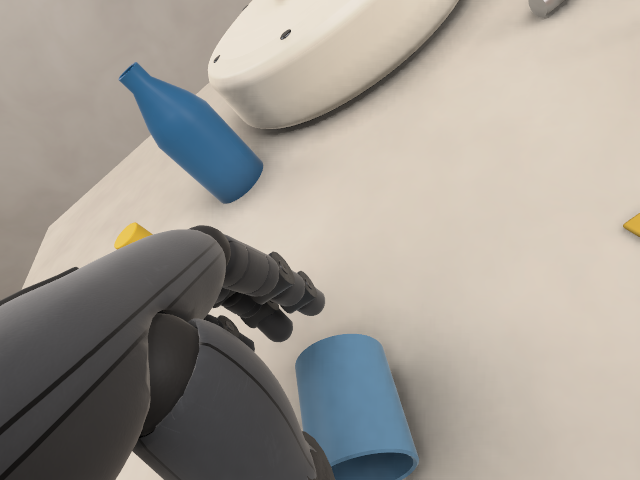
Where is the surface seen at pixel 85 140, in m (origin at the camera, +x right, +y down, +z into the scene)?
(-1.286, -0.546, 2.205)

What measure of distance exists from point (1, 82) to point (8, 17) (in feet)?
1.003

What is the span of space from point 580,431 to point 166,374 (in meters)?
0.164

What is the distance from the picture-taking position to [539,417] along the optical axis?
16.9 cm

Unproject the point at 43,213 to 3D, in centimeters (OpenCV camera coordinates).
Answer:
(-162.0, -15.5, 235.5)

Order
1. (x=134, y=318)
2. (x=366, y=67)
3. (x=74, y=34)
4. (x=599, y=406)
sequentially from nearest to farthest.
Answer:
(x=134, y=318) < (x=599, y=406) < (x=366, y=67) < (x=74, y=34)

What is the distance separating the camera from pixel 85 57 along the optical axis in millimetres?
1996

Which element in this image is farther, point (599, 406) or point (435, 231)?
point (435, 231)

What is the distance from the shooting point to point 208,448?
0.260 ft

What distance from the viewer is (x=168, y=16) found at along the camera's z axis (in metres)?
2.005

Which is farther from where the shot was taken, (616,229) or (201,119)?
(201,119)

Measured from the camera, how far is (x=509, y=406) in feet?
0.584

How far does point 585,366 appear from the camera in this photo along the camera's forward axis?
0.171m

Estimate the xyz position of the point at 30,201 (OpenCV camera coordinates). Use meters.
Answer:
(-1.654, -0.220, 2.296)

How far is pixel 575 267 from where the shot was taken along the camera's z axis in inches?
7.74

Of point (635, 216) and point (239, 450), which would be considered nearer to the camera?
point (239, 450)

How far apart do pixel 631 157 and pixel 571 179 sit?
0.029 metres

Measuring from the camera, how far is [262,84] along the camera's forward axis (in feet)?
1.356

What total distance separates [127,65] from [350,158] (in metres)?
2.149

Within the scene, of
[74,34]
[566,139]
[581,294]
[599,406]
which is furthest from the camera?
[74,34]

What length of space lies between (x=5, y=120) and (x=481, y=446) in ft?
8.529

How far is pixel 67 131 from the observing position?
2.155 metres

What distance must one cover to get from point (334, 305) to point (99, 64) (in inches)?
89.93
